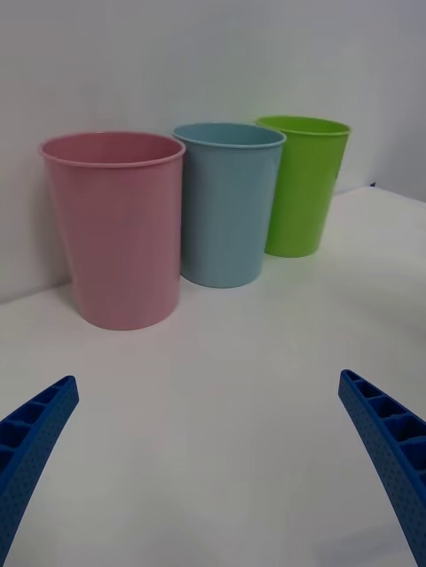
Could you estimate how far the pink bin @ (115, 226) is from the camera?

approximately 386 millimeters

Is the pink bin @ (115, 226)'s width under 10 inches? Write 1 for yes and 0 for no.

1

